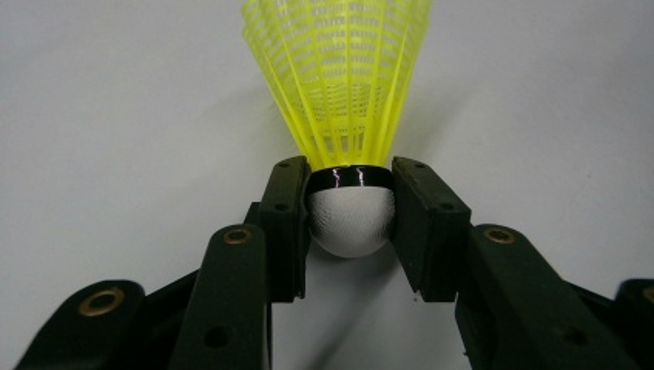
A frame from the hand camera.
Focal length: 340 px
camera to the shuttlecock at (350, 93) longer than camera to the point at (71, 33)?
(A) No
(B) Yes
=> (A)
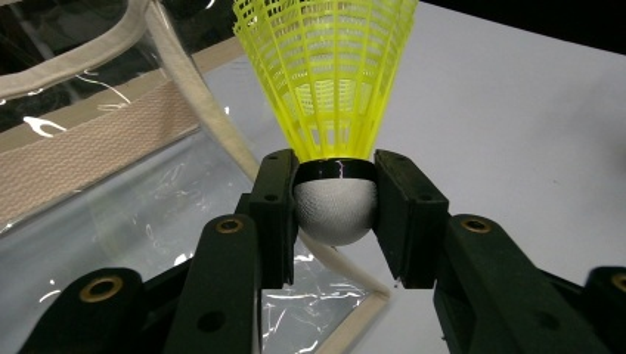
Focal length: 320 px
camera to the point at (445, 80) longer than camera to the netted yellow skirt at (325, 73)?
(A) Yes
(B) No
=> (A)
